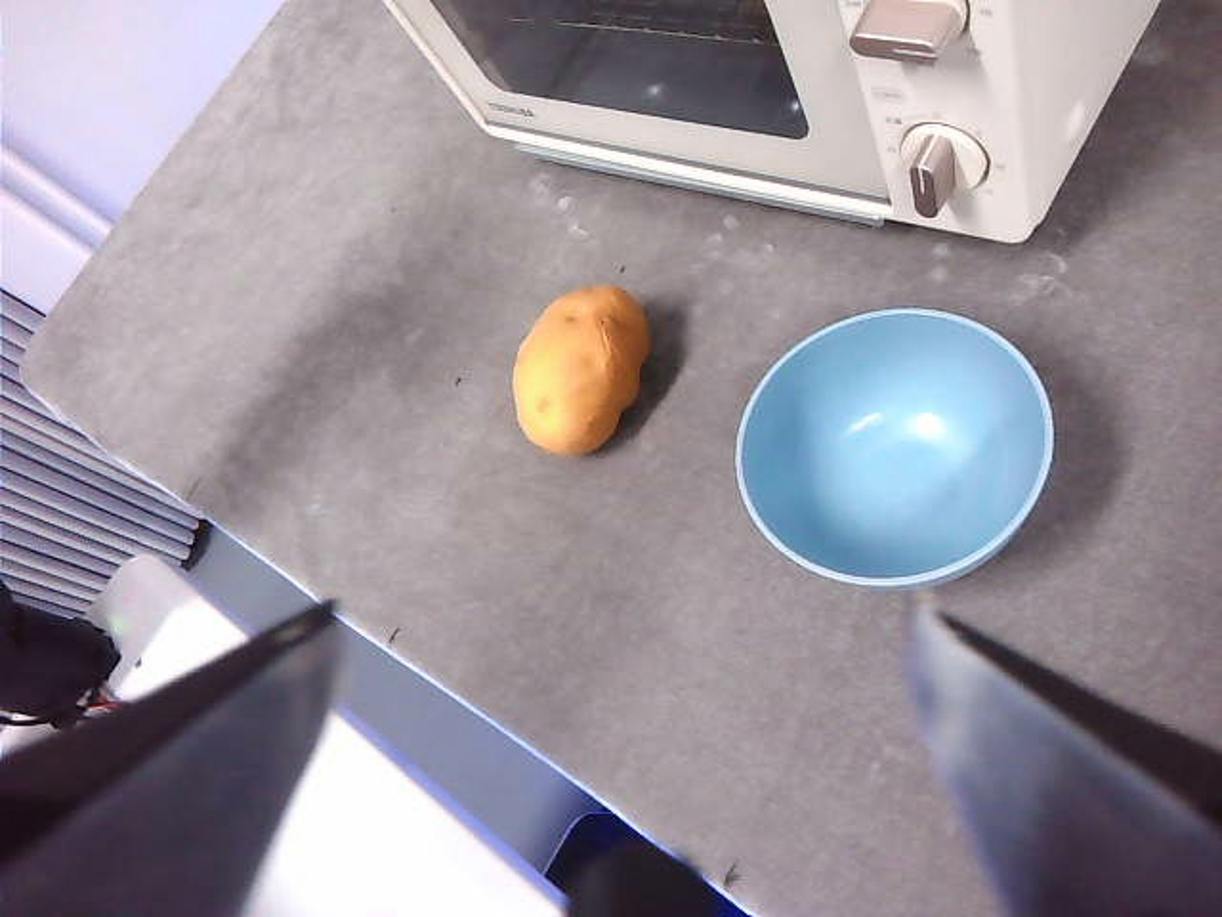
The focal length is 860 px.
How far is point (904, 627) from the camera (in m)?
0.365
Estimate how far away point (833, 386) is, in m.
0.393
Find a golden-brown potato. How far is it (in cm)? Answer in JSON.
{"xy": [583, 369], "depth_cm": 43.1}
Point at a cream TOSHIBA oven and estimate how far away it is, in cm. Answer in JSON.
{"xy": [821, 86], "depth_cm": 36.5}
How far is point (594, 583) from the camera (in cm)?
43.4
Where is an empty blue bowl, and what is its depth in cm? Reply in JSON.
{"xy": [896, 446], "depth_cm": 39.4}
